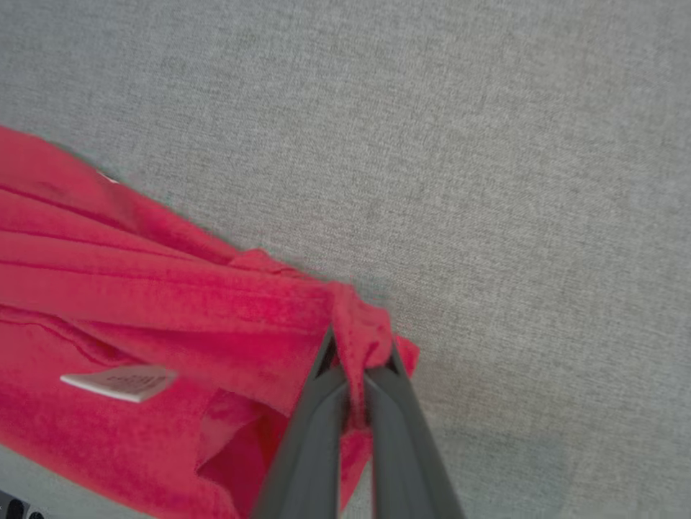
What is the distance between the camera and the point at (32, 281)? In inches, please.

About 5.3 inches

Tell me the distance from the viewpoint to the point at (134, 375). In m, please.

About 0.137 metres

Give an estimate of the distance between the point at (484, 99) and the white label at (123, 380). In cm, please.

About 18.0 centimetres

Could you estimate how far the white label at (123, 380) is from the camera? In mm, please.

About 135 millimetres

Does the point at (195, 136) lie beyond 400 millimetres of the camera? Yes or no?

No

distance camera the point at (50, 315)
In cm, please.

About 14.1 centimetres

